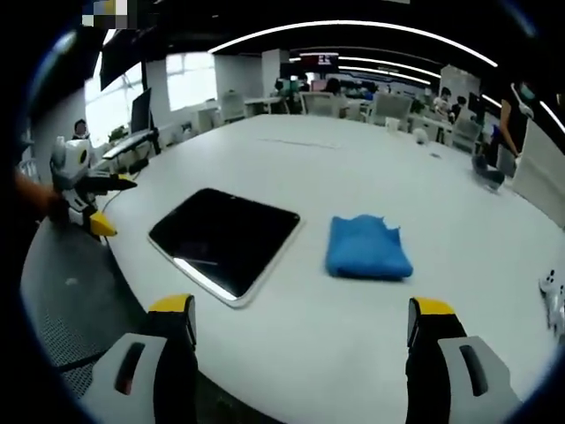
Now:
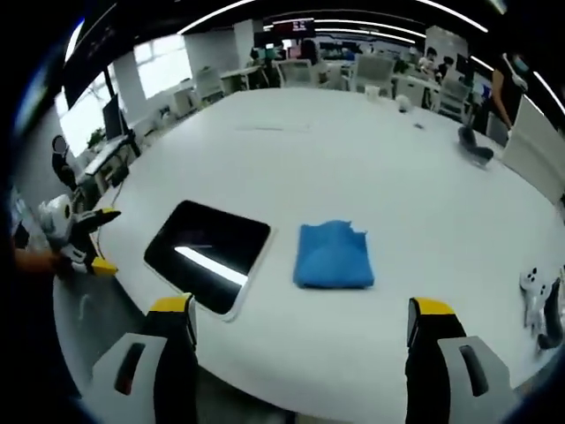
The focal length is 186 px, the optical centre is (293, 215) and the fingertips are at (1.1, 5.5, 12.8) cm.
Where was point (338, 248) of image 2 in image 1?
[372, 239]
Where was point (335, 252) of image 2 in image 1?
[370, 242]
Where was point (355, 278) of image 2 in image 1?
[392, 267]
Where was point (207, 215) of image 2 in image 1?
[230, 203]
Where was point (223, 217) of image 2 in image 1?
[248, 205]
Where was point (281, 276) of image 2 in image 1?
[307, 264]
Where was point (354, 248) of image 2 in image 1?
[388, 241]
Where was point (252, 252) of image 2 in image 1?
[278, 238]
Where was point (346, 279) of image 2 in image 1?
[383, 267]
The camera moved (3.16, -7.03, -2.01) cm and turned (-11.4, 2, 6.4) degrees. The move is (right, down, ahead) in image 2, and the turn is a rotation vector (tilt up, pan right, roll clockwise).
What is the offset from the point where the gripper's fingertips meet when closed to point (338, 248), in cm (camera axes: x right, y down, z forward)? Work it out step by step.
Same point in image 1: (372, 239)
Lens distortion: small
Without the rotation = (372, 239) rotated by (11.4, -2, -6.4) degrees = (364, 193)
Parallax in y = 193 - 248 = -55 px
Pixels from centre = 193 - 215 = -22 px
Depth = (focal length × move down - pixels from centre × move ahead) / parallax = (186 × (-7.03) - (-22) × (-2.01)) / (-55) = (-1307.58 - 44.22) / (-55) = -1351.8 / (-55) = 24.6 cm
Right of the camera ≈ 6.1 cm
Down from the camera ≈ 4.5 cm
From the fingertips = (right, down, depth) - fingertips = (6.1, 4.5, 24.6) - (1.1, 5.5, 12.8) = (5.0, -1.0, 11.8) cm
Between the fingers? no
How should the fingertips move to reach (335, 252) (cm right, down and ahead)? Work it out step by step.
Same point in image 1: (370, 242)
Lens distortion: small
Without the rotation = (370, 242) rotated by (11.4, -2, -6.4) degrees = (363, 197)
Parallax in y = 197 - 252 = -55 px
Pixels from centre = 197 - 215 = -18 px
Depth = (focal length × move down - pixels from centre × move ahead) / parallax = (186 × (-7.03) - (-18) × (-2.01)) / (-55) = (-1307.58 - 36.18) / (-55) = -1343.76 / (-55) = 24.4 cm
Right of the camera ≈ 5.8 cm
Down from the camera ≈ 5.0 cm
From the fingertips = (right, down, depth) - fingertips = (5.8, 5.0, 24.4) - (1.1, 5.5, 12.8) = (4.7, -0.5, 11.6) cm
Between the fingers? no
